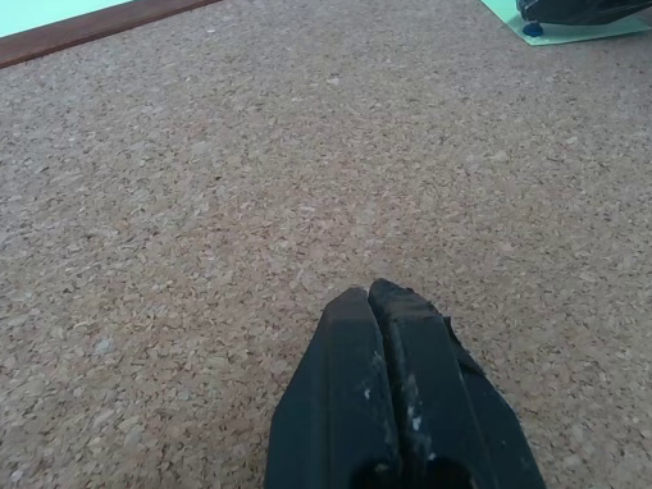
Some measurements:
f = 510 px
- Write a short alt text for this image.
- A black robot gripper in front of a cork board with a wooden edge.
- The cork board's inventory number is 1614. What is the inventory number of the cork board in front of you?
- It's 1614
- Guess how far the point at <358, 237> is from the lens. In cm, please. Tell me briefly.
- Maybe 12.4 cm.
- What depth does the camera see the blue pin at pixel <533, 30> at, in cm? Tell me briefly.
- Close to 20.0 cm.
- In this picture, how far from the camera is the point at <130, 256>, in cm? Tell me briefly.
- Roughly 11.7 cm.
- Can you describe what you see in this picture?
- My closed black gripper is over a speckled brown cork surface, with a piece of green paper, a small blue object and part of a dark object at the top right, and a reddish-brown wooden edge at the top left.
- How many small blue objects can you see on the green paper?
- Just one
